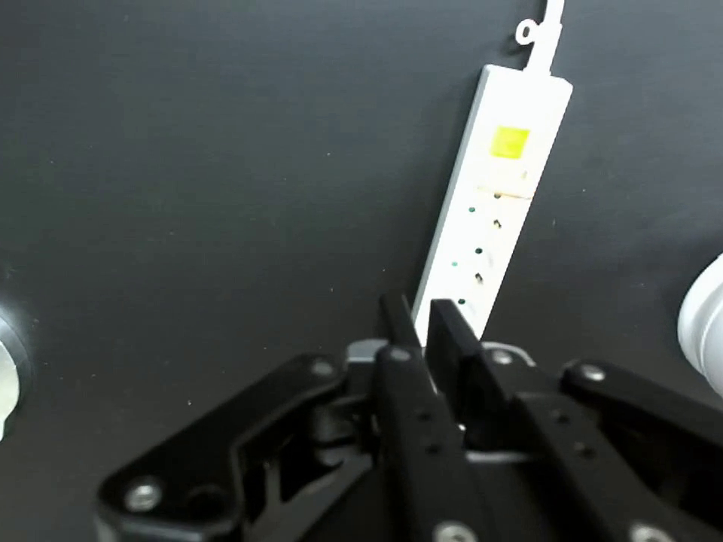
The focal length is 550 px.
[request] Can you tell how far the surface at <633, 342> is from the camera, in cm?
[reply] It's roughly 45.4cm from the lens.
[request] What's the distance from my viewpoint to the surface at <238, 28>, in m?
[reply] Looks like 0.370m.
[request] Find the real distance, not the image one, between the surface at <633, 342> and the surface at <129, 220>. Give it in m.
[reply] Around 0.415m.
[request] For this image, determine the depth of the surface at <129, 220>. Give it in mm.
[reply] Maybe 438mm.
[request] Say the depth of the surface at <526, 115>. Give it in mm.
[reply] Somewhere near 356mm.
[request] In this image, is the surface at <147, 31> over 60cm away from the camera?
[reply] no
